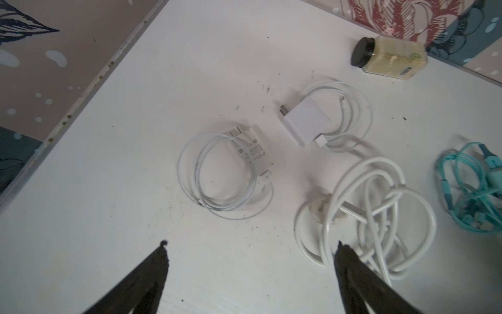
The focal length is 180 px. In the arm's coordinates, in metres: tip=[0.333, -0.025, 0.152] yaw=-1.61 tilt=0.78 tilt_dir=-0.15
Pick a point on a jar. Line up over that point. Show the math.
Jar: pixel (391, 57)
Spot straight below the gripper: (236, 230)
Offset right in the picture ~ 0.246 m
Offset up in the picture ~ 0.245 m
Picture right, in the arm's axes = (cos(yaw), sin(yaw)) = (cos(-1.61), sin(-1.61)) = (-0.039, -0.999)
Picture up, in the arm's axes = (-sin(yaw), cos(yaw)) = (0.999, -0.039)
Move = offset right * picture right + offset up * picture up = 0.246 * (-0.039, -0.999) + 0.245 * (0.999, -0.039) = (0.235, -0.255) m
Goal = tip + move = (0.333, -0.025) + (0.235, -0.255) = (0.568, -0.280) m
Length of the move = sqrt(0.235**2 + (-0.255)**2) = 0.347 m
Lined up to begin with (within 0.02 m)? 0.347 >= 0.02, so no
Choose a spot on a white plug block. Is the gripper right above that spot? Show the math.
White plug block: pixel (306, 121)
Spot straight below the gripper: (236, 230)
Offset right in the picture ~ 0.095 m
Offset up in the picture ~ 0.136 m
Picture right, in the arm's axes = (cos(yaw), sin(yaw)) = (cos(-1.61), sin(-1.61)) = (-0.039, -0.999)
Picture up, in the arm's axes = (-sin(yaw), cos(yaw)) = (0.999, -0.039)
Move = offset right * picture right + offset up * picture up = 0.095 * (-0.039, -0.999) + 0.136 * (0.999, -0.039) = (0.132, -0.100) m
Goal = tip + move = (0.333, -0.025) + (0.132, -0.100) = (0.465, -0.125) m
Length of the move = sqrt(0.132**2 + (-0.100)**2) = 0.166 m
Lined up (within 0.02 m)? 0.166 >= 0.02, so no
